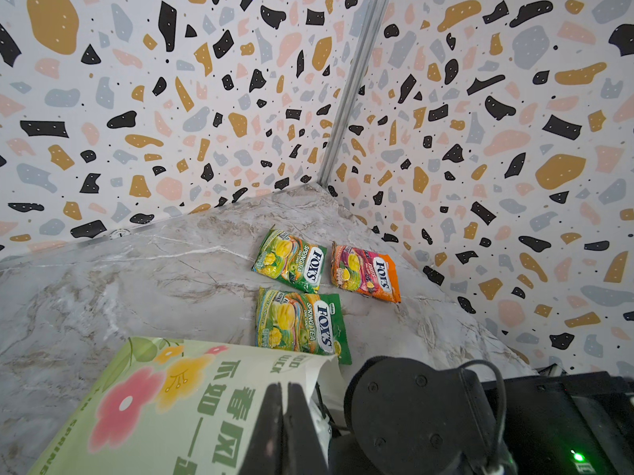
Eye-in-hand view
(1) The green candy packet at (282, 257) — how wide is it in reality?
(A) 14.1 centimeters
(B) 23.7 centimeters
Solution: A
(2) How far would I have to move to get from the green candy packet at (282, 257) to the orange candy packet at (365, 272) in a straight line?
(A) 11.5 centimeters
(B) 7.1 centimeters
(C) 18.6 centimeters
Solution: C
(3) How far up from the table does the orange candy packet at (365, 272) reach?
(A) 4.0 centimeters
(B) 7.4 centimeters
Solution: A
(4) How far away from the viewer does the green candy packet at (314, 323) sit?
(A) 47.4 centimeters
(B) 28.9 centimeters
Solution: A
